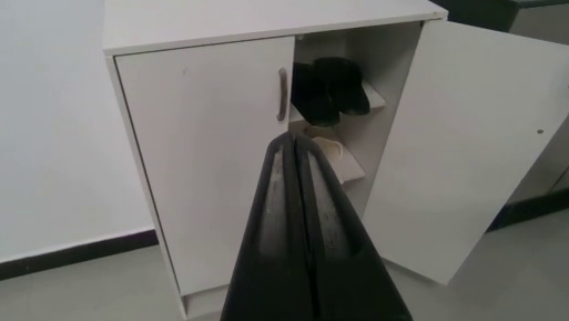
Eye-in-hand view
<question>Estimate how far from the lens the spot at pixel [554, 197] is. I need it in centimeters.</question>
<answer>Approx. 112.8 centimeters</answer>
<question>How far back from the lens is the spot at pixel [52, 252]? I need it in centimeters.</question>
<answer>Approx. 87.6 centimeters</answer>
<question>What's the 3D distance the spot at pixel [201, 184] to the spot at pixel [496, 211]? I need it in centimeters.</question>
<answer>Approx. 50.0 centimeters</answer>
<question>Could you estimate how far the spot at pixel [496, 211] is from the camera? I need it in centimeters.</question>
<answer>Approx. 64.5 centimeters</answer>
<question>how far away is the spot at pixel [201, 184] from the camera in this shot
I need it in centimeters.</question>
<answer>Approx. 55.4 centimeters</answer>
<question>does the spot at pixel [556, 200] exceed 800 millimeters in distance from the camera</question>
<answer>Yes</answer>
